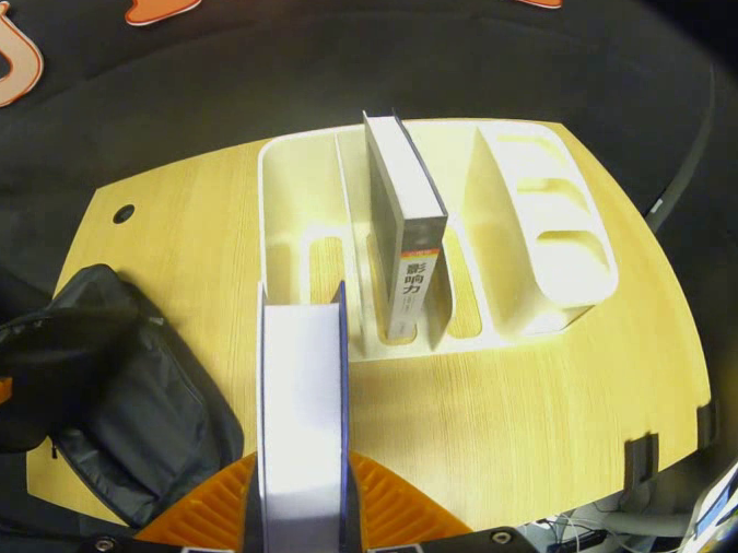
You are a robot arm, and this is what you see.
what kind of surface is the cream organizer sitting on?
a light wood-grain tabletop
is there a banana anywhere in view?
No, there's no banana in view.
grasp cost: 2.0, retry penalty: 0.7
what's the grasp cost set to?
The grasp cost is 2.0.
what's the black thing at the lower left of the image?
a black bag
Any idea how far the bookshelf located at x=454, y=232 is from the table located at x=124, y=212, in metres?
0.622 m
